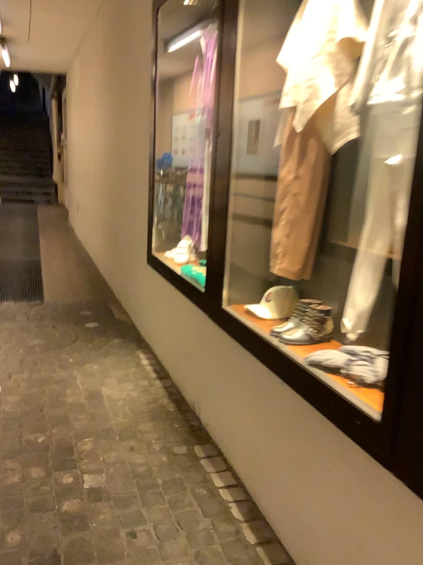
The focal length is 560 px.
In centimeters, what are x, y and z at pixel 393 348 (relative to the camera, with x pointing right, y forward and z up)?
(41, 129, -15)

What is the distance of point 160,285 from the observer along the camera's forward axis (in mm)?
3400

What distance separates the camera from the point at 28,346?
3.54 metres

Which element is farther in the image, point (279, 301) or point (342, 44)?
point (279, 301)

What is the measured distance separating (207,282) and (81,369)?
3.76 feet

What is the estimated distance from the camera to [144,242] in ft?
12.9

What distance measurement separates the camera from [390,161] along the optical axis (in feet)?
5.45

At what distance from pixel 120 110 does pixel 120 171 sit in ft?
1.54

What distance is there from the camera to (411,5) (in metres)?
1.51

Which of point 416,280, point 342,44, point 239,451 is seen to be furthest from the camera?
point 239,451

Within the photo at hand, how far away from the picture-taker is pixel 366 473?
4.64 feet

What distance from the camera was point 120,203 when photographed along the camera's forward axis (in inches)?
179

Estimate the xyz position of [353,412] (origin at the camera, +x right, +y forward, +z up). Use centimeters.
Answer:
(37, 148, -34)

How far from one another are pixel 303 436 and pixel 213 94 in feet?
5.53

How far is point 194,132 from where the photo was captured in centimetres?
326

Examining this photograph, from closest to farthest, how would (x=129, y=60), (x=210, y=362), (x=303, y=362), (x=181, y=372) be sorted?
(x=303, y=362)
(x=210, y=362)
(x=181, y=372)
(x=129, y=60)

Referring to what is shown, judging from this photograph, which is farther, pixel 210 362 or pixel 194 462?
pixel 210 362

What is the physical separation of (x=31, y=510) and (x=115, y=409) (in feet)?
2.84

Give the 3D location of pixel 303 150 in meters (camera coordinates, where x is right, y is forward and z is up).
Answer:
(0.34, 2.09, 0.49)

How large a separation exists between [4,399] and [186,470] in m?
1.08

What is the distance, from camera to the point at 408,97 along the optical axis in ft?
4.99

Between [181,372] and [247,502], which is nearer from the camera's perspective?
[247,502]

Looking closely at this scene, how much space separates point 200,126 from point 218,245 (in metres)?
1.04
